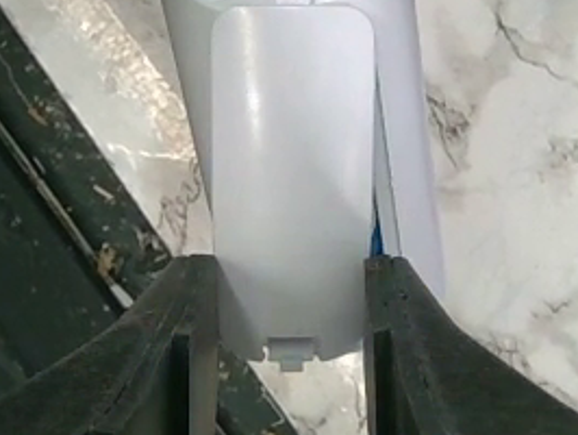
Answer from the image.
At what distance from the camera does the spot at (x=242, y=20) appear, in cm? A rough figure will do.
14 centimetres.
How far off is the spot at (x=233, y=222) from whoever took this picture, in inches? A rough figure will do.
6 inches.
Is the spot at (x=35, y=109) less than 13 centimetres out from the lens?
No.
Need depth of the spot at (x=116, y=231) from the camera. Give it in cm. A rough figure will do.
33 centimetres.
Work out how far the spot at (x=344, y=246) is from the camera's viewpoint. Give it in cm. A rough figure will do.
15 centimetres.
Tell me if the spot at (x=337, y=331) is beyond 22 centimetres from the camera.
No.
